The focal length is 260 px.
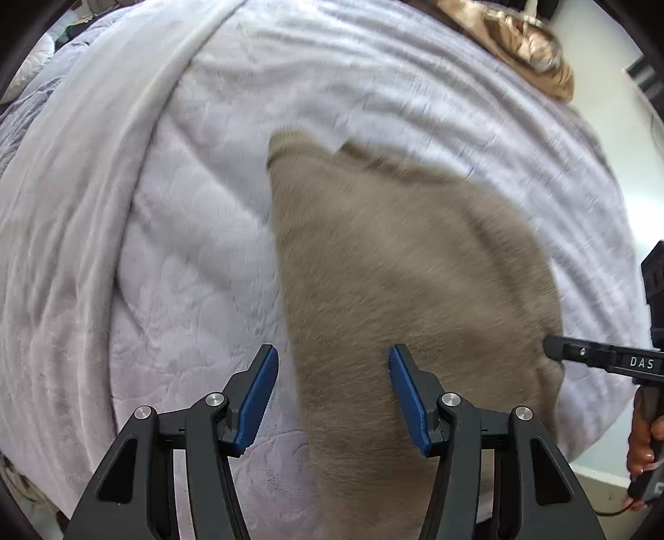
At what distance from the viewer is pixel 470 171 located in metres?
0.223

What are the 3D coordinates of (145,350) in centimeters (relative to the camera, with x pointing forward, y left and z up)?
(14.5, 13.6, -4.8)

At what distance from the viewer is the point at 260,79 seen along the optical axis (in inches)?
8.30

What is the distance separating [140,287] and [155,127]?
0.168 metres

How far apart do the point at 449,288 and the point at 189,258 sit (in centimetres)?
18.0

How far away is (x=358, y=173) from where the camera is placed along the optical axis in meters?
0.184

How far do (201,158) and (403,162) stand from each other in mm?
175

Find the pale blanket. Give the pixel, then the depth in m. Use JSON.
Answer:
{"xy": [174, 266], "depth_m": 0.162}

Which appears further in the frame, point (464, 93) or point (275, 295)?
point (464, 93)

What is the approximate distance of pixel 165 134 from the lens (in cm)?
17.9

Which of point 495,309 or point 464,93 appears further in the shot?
point 464,93

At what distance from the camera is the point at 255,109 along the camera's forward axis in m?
0.201

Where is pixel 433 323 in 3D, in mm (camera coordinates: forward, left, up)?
(140, -59, -23)

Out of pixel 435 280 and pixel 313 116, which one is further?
pixel 313 116

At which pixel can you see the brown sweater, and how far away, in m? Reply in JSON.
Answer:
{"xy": [407, 266], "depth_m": 0.149}

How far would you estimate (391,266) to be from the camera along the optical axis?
0.480 feet

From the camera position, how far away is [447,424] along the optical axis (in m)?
0.069

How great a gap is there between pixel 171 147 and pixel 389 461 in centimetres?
29.9

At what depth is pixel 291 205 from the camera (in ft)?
0.528
